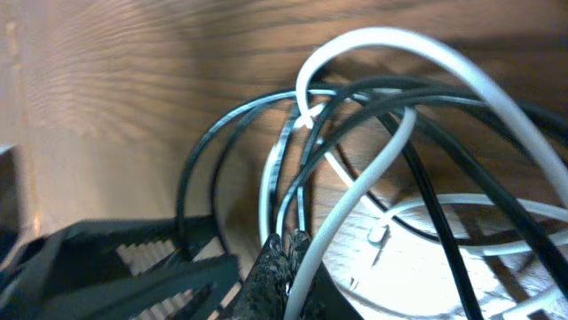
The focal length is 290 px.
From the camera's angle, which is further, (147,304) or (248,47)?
(248,47)

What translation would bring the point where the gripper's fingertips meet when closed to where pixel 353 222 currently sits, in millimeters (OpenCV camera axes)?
(32, -7, 31)

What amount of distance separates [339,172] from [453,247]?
51 millimetres

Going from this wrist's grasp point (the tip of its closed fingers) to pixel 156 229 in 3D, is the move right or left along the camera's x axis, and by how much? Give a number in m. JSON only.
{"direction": "left", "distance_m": 0.074}

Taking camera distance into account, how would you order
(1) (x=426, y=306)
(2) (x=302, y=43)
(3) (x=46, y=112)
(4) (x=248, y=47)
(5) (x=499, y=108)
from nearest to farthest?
(5) (x=499, y=108)
(1) (x=426, y=306)
(2) (x=302, y=43)
(4) (x=248, y=47)
(3) (x=46, y=112)

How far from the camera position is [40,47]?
19.16 inches

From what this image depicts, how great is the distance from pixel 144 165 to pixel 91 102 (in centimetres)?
14.7

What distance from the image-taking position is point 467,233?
0.10 meters

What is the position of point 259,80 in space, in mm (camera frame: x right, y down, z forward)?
(-12, -42, 154)

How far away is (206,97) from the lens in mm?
187

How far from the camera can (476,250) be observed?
0.317 feet

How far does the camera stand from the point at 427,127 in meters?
0.10

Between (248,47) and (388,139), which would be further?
(248,47)

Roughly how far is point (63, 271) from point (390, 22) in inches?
7.31

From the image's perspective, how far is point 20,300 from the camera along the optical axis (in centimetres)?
12.0

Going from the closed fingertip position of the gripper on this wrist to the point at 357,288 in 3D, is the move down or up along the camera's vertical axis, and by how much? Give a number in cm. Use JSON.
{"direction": "down", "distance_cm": 2.3}

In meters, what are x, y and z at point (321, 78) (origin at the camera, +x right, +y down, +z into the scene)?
(0.018, -0.036, 0.128)

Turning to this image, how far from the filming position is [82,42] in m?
0.34

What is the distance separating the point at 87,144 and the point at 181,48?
0.25m

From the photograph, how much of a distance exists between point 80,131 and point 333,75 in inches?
15.32

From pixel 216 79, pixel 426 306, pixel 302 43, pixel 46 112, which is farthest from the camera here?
pixel 46 112

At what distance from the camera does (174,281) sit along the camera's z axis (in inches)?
4.95

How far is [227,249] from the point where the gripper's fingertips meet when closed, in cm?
10.4

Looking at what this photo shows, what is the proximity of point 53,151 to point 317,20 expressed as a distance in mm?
566

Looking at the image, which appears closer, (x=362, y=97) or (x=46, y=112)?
(x=362, y=97)

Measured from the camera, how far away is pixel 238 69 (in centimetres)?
16.4

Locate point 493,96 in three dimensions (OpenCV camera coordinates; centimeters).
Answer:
(5.9, -1.7, 8.0)
